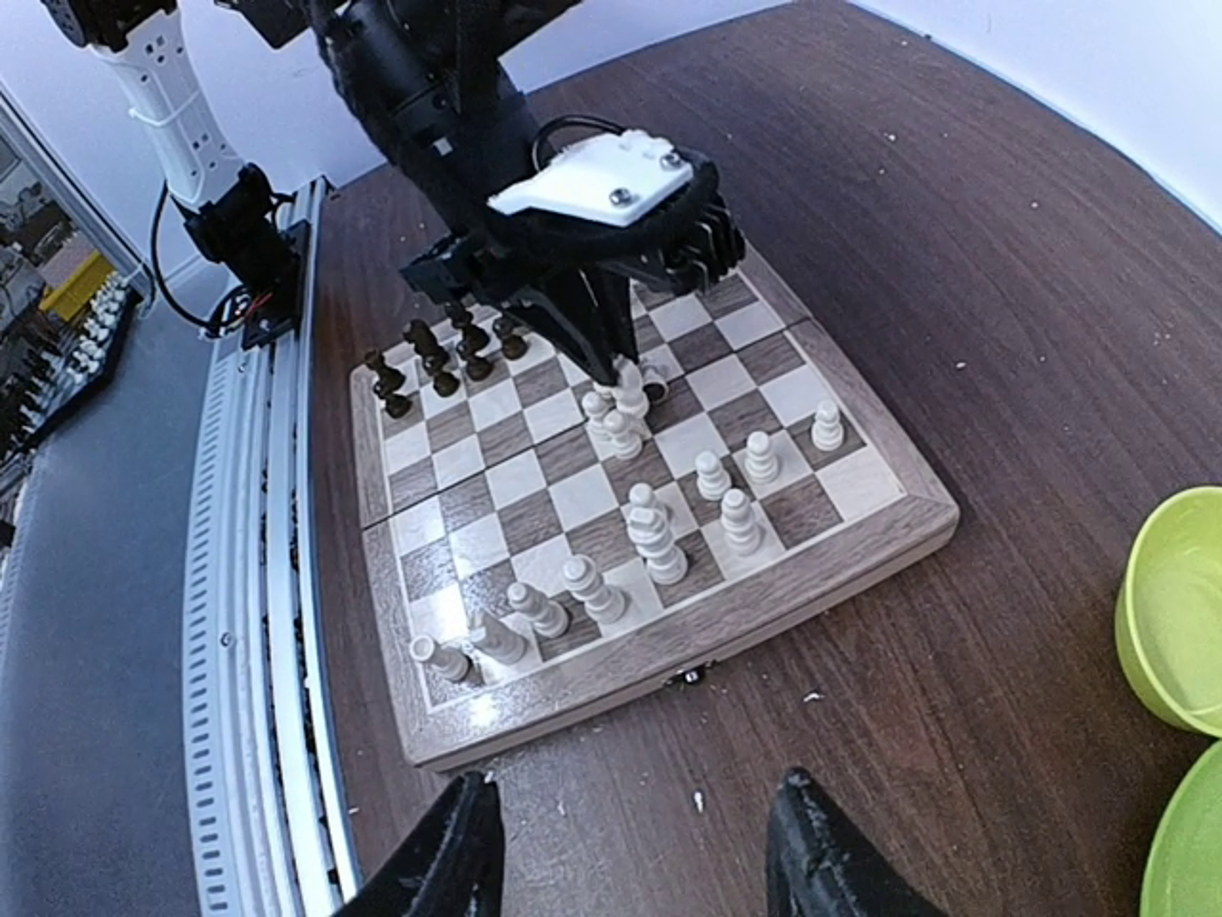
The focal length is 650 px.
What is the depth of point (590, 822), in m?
0.264
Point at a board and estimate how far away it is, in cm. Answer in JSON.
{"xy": [489, 486], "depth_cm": 35.1}
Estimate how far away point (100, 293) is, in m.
0.736
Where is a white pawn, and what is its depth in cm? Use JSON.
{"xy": [604, 602], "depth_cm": 28.7}
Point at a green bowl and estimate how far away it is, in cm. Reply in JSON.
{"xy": [1169, 606], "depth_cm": 22.6}
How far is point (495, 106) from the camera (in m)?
0.225
